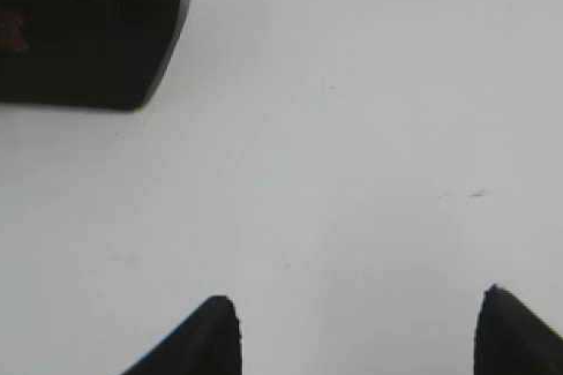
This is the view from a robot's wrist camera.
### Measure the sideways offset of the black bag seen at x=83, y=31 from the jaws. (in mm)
177 mm to the left

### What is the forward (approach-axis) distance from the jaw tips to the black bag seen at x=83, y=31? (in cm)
Roughly 30.0 cm

